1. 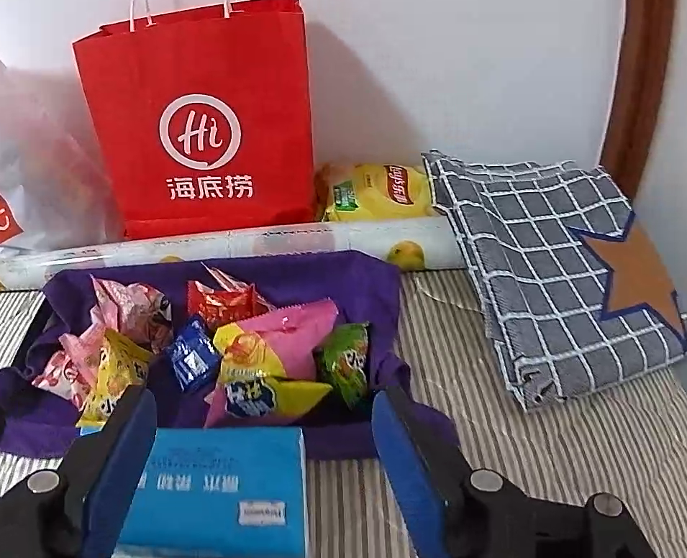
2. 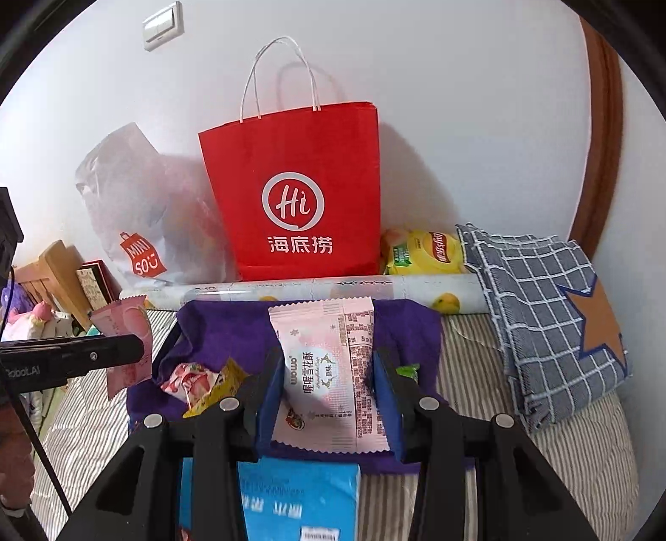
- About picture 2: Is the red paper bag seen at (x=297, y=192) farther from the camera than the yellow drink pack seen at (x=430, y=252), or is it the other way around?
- the yellow drink pack
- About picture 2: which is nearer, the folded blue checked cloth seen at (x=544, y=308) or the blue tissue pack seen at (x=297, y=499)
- the blue tissue pack
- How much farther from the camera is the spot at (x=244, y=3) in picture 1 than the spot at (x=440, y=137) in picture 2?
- 6.1 cm
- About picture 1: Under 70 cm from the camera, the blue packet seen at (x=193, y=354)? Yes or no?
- yes
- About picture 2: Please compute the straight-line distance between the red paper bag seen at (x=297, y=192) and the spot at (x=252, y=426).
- around 29.2 cm
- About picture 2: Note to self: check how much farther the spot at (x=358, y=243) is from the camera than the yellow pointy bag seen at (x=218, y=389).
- around 13.7 cm
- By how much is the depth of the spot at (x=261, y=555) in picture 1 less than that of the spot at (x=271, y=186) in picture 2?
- 11.1 cm
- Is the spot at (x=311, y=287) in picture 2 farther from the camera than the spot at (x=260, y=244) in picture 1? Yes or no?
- no
